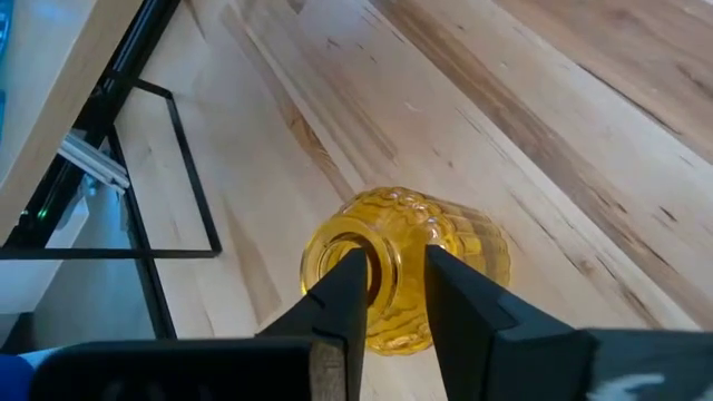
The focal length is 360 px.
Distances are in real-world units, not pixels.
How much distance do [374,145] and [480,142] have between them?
2.61 inches

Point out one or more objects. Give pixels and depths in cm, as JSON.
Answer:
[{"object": "upright amber vase", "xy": [407, 267], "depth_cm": 10.0}]

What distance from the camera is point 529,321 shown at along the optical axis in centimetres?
6.3

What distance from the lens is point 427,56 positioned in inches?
8.43

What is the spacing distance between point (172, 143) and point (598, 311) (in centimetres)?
38.0

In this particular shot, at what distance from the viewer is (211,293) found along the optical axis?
30.5 cm

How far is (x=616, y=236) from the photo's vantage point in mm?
154

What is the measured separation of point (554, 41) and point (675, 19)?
4.5cm

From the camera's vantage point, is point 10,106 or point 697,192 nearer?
point 697,192

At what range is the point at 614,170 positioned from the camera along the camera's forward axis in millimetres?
156

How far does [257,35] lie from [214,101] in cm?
7.4

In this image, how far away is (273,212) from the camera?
273mm

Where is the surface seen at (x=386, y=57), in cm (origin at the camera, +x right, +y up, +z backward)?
(1.5, 9.2, -23.1)

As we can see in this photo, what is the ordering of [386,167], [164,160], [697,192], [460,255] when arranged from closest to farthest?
[460,255], [697,192], [386,167], [164,160]

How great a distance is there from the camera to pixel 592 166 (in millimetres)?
161

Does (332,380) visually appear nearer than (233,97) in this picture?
Yes

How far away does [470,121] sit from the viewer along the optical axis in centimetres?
19.5

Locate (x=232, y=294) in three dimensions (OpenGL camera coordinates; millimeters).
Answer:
(-104, -75, -290)
